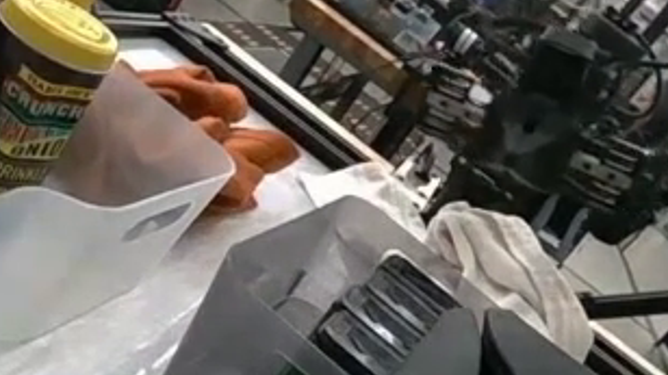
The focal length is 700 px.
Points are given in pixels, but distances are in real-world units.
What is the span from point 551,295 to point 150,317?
1.056 feet

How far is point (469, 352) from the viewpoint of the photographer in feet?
0.28

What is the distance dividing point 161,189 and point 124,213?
0.12m

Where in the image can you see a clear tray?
[5, 239]

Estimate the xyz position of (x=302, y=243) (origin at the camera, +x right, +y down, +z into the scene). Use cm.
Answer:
(-1.8, 3.4, 42.7)

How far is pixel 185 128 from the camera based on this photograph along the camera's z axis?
40.2cm

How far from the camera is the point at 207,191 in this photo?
1.183 ft

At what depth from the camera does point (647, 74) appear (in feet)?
1.90

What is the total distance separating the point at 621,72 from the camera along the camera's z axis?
559 mm

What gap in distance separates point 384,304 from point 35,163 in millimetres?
175

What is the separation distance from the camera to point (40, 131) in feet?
1.09

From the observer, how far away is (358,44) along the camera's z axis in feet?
5.81

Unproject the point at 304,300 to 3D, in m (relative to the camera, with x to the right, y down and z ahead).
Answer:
(-0.019, 0.076, 0.477)

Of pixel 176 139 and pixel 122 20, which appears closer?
pixel 176 139

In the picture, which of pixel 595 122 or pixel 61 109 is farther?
pixel 595 122

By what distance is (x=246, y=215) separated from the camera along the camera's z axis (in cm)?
54.2

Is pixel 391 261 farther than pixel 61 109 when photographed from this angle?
Yes

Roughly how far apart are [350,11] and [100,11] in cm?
128.0
